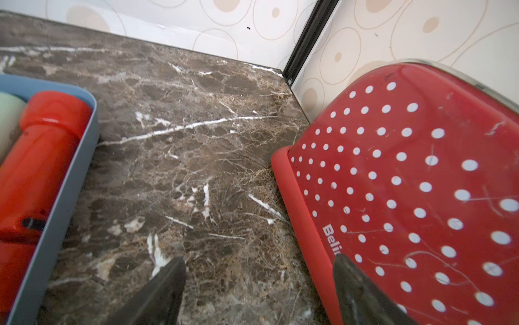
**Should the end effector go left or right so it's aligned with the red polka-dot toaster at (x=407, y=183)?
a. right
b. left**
a

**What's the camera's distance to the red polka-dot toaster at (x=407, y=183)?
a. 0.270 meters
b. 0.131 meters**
b

